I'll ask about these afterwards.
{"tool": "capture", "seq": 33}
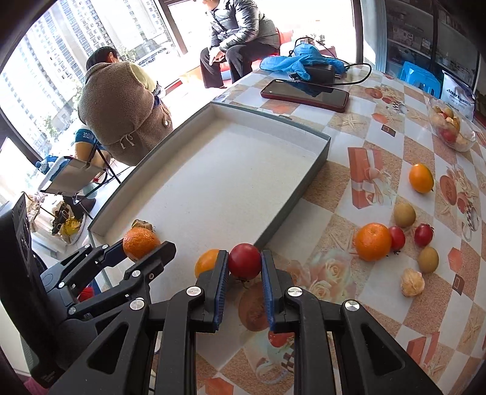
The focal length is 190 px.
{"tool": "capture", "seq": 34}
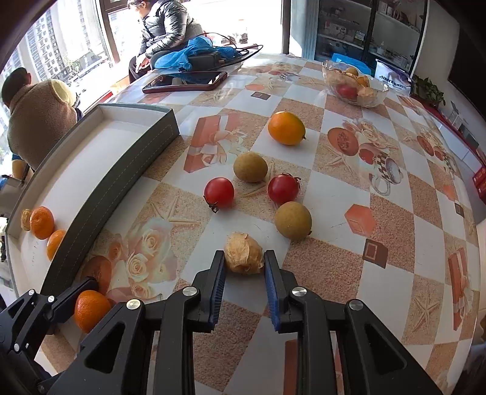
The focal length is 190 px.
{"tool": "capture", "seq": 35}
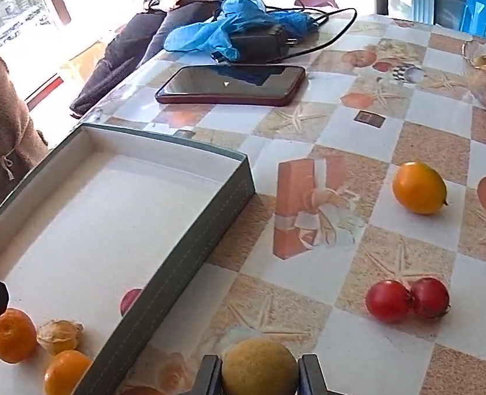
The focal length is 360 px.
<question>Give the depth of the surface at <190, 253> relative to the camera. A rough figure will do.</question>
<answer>22cm</answer>
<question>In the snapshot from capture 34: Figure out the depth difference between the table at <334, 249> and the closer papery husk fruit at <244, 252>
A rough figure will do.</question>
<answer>2cm</answer>
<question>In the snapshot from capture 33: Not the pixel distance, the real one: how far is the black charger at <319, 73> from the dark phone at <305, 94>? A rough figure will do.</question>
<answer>8cm</answer>
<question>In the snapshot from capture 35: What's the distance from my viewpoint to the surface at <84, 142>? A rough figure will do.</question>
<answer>35cm</answer>
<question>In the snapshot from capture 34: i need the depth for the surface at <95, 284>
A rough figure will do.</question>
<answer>11cm</answer>
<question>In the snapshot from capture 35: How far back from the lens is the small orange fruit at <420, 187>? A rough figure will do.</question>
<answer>21cm</answer>
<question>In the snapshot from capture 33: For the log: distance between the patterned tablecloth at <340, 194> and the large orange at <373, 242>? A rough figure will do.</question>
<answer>7cm</answer>
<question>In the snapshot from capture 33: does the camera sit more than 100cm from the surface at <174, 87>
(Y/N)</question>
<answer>Y</answer>
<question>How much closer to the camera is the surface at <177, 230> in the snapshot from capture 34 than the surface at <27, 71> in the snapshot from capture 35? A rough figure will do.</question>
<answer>164cm</answer>
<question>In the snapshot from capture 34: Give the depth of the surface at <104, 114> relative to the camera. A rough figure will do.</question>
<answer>23cm</answer>
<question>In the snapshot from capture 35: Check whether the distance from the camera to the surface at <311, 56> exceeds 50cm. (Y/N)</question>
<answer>N</answer>
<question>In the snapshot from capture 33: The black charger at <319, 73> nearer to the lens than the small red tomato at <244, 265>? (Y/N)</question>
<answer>N</answer>
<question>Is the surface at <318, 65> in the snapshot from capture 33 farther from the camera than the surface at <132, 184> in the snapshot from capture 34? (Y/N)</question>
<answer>Y</answer>
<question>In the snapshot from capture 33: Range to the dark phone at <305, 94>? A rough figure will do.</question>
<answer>28cm</answer>
